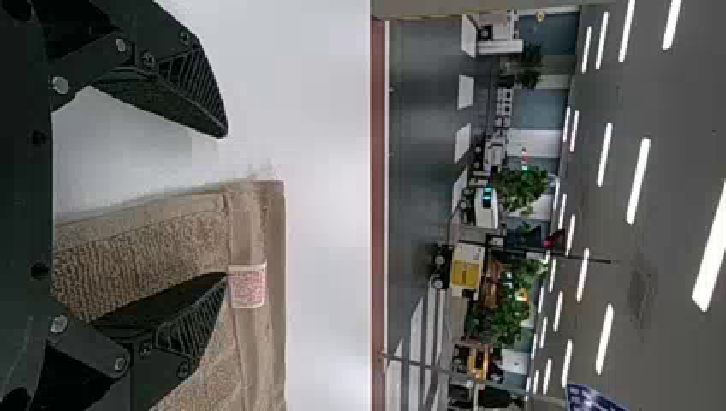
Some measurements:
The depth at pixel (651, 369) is 4.23 m.
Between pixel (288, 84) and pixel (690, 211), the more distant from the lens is pixel (690, 211).
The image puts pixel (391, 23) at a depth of 2.89 m.
